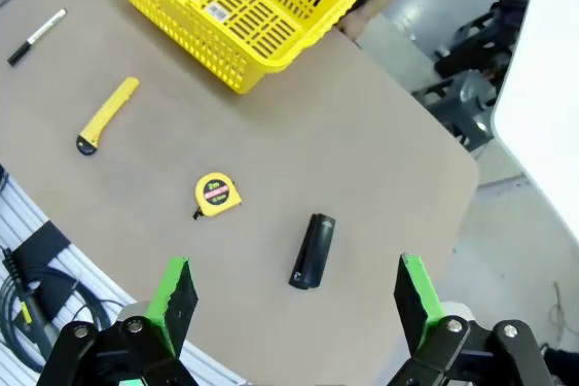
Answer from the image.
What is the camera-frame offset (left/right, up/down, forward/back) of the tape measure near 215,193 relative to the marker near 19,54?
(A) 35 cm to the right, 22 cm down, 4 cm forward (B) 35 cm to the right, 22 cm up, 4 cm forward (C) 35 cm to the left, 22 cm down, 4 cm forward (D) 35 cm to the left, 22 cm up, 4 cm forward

A

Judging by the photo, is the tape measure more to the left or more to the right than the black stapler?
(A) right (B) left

B

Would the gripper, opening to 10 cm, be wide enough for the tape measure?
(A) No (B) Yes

B

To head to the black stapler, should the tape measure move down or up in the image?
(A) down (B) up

A

